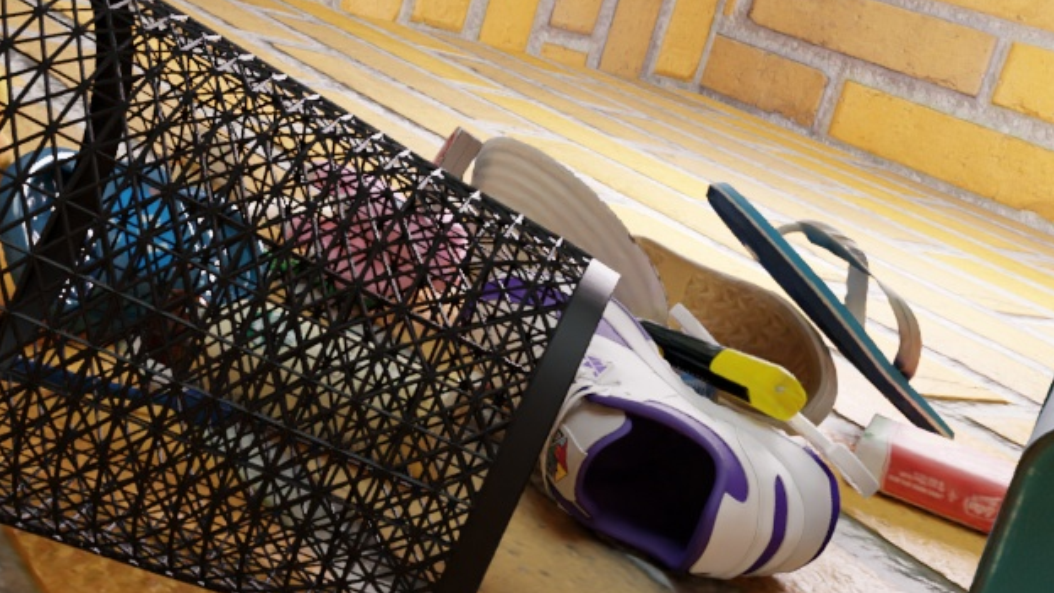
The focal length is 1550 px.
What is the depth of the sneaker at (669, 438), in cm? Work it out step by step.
Edges: (570, 385), (812, 562)
Actual size across the view ~ 15.3 cm
Size in the image = sqrt((812 - 570)**2 + (562 - 385)**2) = 300 px
Depth = focal length * actual size / size in the image = 1550 * 15.3 / 300 = 79.0 cm
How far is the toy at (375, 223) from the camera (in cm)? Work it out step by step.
Edges: (303, 185), (468, 257)
Actual size across the view ~ 12.3 cm
Size in the image = sqrt((468 - 303)**2 + (257 - 185)**2) = 180 px
Depth = focal length * actual size / size in the image = 1550 * 12.3 / 180 = 105.9 cm
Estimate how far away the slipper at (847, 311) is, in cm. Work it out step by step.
Edges: (726, 183), (952, 437)
Actual size across the view ~ 23.0 cm
Size in the image = sqrt((952 - 726)**2 + (437 - 183)**2) = 340 px
Depth = focal length * actual size / size in the image = 1550 * 23.0 / 340 = 104.9 cm
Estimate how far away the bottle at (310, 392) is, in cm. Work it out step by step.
Edges: (163, 301), (471, 403)
Actual size across the view ~ 16.3 cm
Size in the image = sqrt((471 - 163)**2 + (403 - 301)**2) = 324 px
Depth = focal length * actual size / size in the image = 1550 * 16.3 / 324 = 78.0 cm
